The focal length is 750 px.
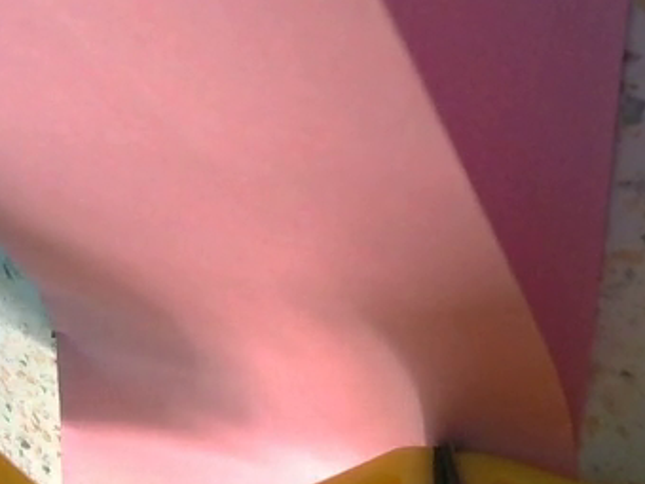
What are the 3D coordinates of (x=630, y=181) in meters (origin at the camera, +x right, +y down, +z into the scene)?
(0.027, -0.005, 0.061)

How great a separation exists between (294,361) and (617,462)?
44mm

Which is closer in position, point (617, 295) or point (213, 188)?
point (617, 295)

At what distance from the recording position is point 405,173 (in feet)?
0.25

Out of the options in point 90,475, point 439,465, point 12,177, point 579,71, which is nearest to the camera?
point 579,71

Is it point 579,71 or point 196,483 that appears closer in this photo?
point 579,71

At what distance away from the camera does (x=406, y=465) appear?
0.08 metres

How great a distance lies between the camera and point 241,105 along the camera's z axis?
8.6 centimetres

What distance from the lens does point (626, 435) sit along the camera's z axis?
0.238 ft

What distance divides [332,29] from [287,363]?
49 millimetres

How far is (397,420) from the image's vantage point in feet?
0.31

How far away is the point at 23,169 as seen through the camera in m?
0.13

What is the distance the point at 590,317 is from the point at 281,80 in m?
0.04

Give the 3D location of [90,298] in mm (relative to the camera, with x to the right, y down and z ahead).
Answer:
(-39, 9, 134)

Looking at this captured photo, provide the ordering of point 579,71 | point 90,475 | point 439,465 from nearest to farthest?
point 579,71 < point 439,465 < point 90,475

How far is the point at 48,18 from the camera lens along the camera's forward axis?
3.95 inches

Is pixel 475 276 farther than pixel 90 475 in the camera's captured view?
No

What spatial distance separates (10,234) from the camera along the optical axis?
140 millimetres

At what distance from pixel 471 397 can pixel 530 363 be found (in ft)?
0.03

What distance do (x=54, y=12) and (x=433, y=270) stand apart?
59mm

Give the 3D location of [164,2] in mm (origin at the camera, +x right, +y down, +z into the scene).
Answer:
(-18, -27, 86)

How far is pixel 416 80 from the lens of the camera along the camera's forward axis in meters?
0.07

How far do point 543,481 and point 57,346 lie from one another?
0.10 metres
